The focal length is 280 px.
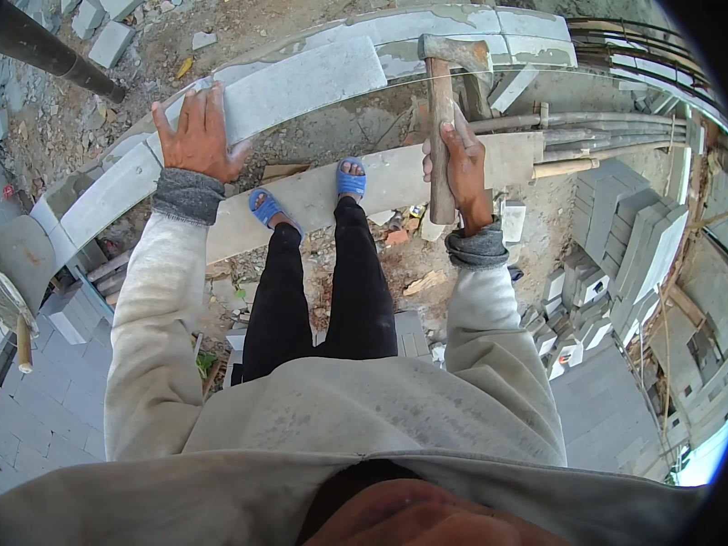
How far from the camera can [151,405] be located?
0.606ft

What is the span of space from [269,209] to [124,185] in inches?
29.95

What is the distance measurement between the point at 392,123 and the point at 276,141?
57.9 centimetres

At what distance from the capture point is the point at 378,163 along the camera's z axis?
104.8 centimetres

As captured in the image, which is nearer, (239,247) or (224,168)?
(224,168)

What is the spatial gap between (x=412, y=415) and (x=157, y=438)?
24.7 cm

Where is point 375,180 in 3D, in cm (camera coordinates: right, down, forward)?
(5.0, -36.5, 107.4)

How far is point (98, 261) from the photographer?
1.267 m

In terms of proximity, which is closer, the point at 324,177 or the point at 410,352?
the point at 324,177

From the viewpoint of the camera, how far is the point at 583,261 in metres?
1.881

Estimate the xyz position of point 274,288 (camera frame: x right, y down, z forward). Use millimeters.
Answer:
(-245, 42, 744)

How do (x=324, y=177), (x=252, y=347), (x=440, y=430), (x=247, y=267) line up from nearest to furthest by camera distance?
(x=440, y=430) < (x=252, y=347) < (x=324, y=177) < (x=247, y=267)

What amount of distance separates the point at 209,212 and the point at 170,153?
8.9 cm

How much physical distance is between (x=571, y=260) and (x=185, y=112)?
2.727m

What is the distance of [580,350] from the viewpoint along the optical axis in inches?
90.40

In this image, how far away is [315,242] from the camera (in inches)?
65.02

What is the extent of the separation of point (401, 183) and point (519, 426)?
3.360 ft

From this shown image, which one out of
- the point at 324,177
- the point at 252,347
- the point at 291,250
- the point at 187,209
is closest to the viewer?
the point at 187,209

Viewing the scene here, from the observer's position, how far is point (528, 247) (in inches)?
74.59

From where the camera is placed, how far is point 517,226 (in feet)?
5.470

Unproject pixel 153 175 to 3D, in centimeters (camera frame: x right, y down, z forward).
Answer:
(-28.5, -14.0, 28.9)

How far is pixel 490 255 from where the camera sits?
359 millimetres

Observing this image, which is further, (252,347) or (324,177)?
(324,177)
